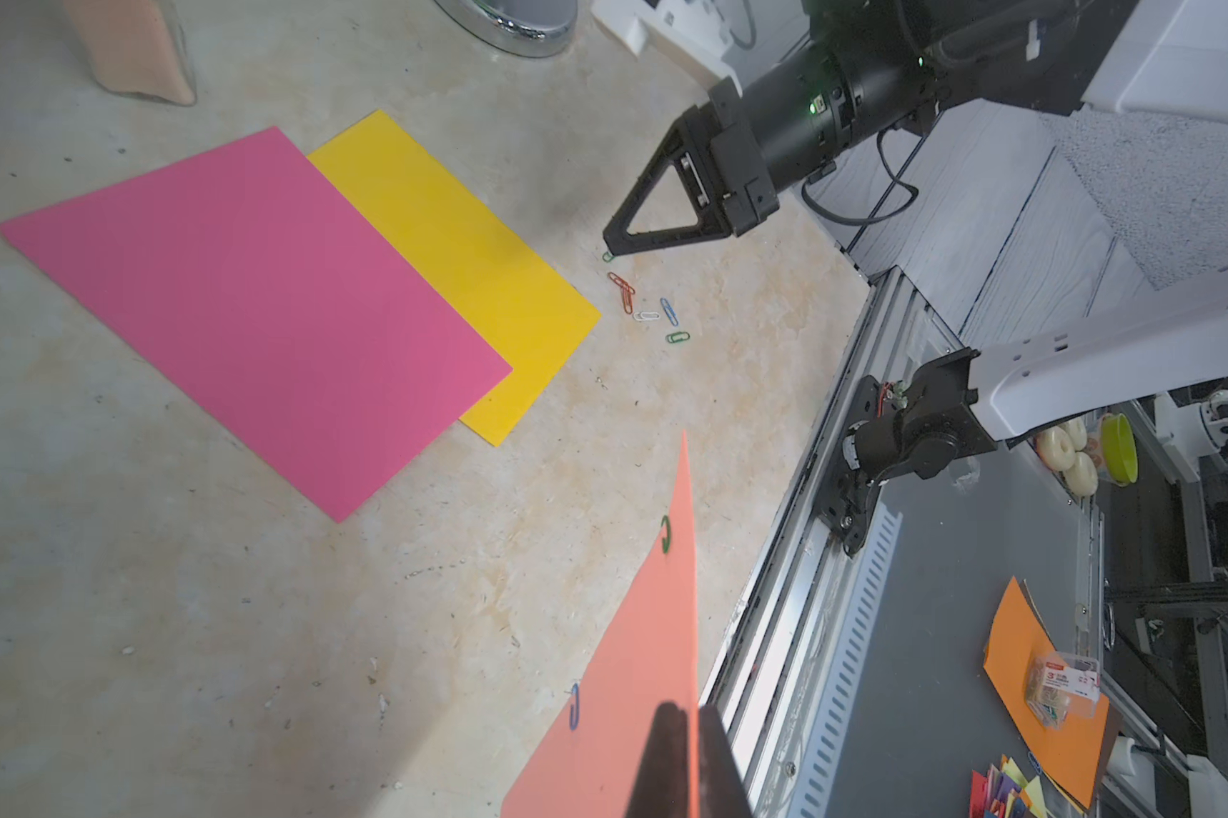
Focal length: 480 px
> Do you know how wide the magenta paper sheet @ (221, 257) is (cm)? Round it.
15 cm
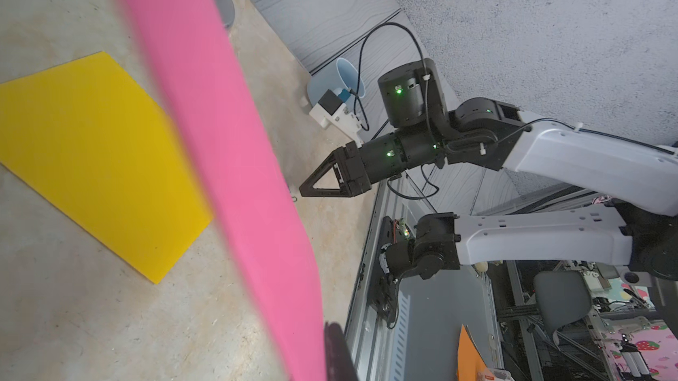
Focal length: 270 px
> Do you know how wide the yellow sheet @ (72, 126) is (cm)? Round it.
15 cm
